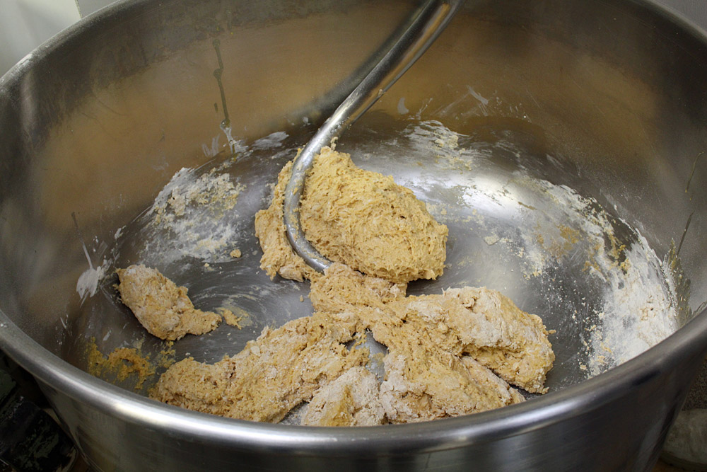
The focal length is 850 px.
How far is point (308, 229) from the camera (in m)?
1.043
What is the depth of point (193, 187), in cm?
109.4
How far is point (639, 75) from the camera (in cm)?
93.8
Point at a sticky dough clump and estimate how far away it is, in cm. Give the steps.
Position in the image: (354, 225)
Edges: (258, 212), (446, 240)
Span in the image = sqrt((446 - 258)**2 + (240 - 212)**2) = 190 px
Actual span ~ 22.6 cm
Depth = focal length * actual span / span in the image = 850 * 22.6 / 190 = 101.1 cm
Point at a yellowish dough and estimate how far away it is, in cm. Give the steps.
Position in the image: (360, 306)
Edges: (159, 380), (541, 320)
Span in the image = sqrt((541 - 159)**2 + (380 - 320)**2) = 387 px
Actual span ~ 41.6 cm
Depth = focal length * actual span / span in the image = 850 * 41.6 / 387 = 91.4 cm
